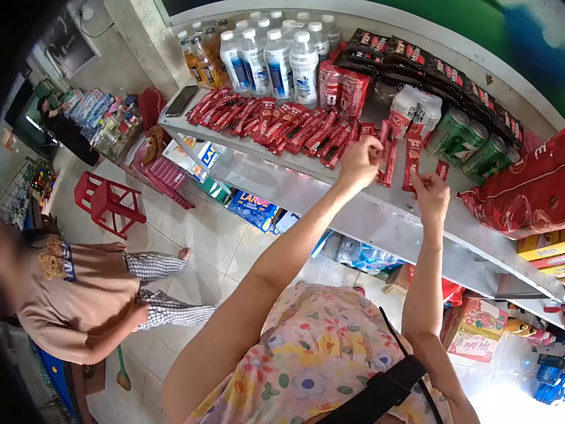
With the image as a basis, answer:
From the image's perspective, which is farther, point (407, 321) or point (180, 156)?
point (180, 156)

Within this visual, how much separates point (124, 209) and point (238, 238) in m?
1.237

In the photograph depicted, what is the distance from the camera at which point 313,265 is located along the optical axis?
132.8 cm

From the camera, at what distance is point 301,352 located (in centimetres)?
19.1

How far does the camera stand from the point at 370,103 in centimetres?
52.5

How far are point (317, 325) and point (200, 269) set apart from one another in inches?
59.23

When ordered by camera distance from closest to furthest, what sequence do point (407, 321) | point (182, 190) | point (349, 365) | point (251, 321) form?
1. point (349, 365)
2. point (251, 321)
3. point (407, 321)
4. point (182, 190)

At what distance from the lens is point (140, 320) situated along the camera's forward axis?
653 millimetres

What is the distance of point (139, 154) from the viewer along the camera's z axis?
3.918 ft

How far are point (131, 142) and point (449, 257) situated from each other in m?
2.034

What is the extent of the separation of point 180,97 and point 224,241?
1.096 meters

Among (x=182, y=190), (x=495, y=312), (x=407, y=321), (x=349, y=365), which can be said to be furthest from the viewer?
(x=182, y=190)

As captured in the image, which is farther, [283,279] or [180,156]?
[180,156]

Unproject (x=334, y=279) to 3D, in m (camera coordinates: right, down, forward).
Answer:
(0.324, 0.429, 1.298)

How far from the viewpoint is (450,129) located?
337 millimetres

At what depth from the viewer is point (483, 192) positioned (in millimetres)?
339

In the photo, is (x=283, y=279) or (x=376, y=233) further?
(x=376, y=233)

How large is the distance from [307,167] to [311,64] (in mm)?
236

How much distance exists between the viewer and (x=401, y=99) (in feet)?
1.185

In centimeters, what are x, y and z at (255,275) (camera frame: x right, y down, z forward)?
(-4.5, 9.8, 33.3)

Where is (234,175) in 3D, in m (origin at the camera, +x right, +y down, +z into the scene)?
(-0.225, -0.168, 0.978)

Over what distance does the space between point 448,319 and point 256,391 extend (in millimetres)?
1466

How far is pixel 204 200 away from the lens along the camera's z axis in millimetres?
1608
